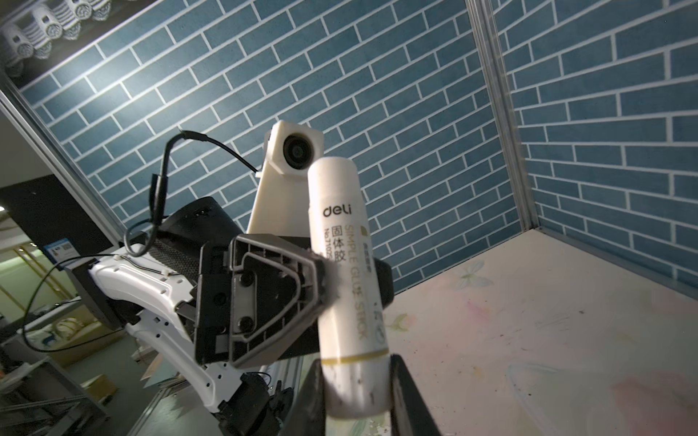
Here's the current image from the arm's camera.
**Question:** What movement along the gripper's own three axes takes its tips to the glue stick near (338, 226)?
**Answer:** Left 0.5 cm, then up 4.5 cm, then forward 2.5 cm.

